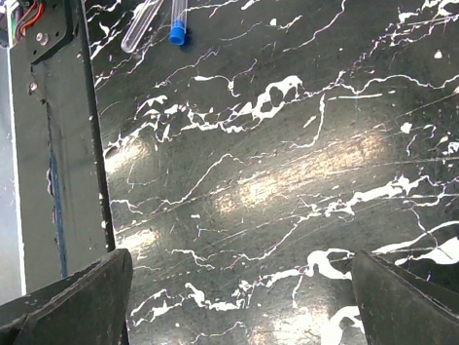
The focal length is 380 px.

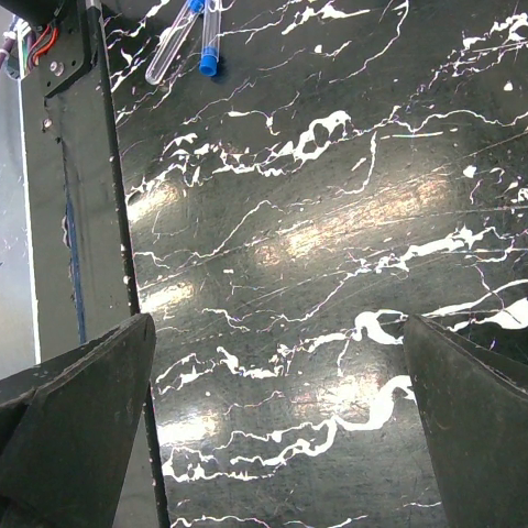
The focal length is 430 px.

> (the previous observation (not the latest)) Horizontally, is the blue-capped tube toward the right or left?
Left
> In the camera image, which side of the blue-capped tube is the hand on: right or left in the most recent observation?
Right
